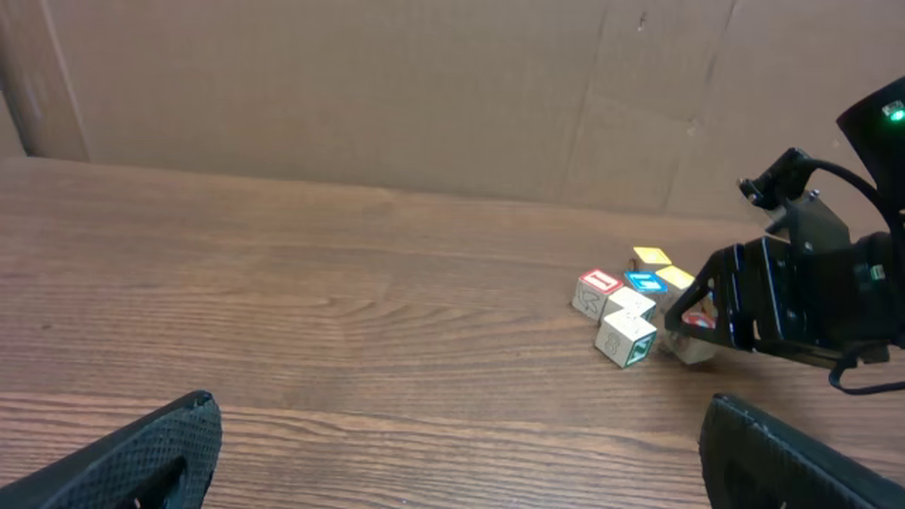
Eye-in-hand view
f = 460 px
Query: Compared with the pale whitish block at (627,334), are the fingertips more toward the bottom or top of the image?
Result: bottom
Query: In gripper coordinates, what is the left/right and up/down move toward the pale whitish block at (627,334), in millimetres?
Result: 131 mm to the right and 135 mm down
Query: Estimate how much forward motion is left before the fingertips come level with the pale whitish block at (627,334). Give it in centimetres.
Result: 21.7 cm
